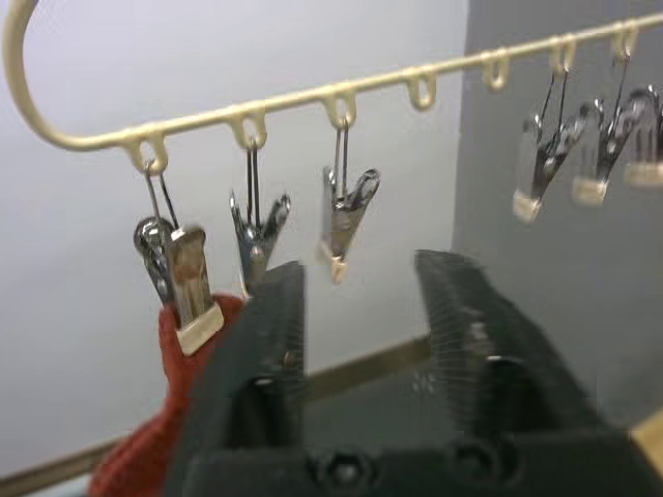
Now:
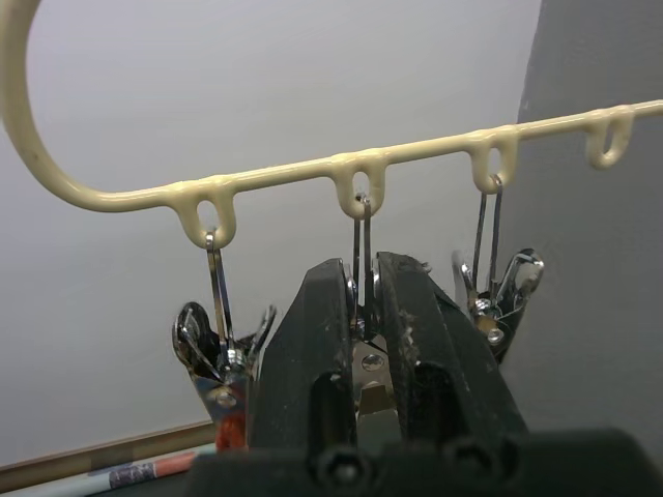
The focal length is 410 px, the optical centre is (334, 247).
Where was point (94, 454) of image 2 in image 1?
[94, 450]
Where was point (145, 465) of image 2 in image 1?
hidden
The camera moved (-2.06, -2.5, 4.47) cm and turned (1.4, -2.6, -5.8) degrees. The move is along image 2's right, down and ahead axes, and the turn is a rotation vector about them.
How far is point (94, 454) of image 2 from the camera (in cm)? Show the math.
In image 1: (94, 450)
Lens distortion: small
With the camera's turn undone = (94, 450) rotated by (-1.4, 2.6, 5.8) degrees = (96, 433)
Disparity in y = 433 − 454 = -21 px
Pixels from centre = 433 − 247 = 186 px
Depth = (focal length × move down − pixels from centre × move ahead) / disparity = (410 × (-2.5) − 186 × 4.47) / (-21) = (-1025 − 831.42) / (-21) = -1856.42 / (-21) = 88.4 cm
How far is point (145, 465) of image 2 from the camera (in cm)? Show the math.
In image 1: hidden, so can't triangulate
Depth by eye ≈ 89.0 cm
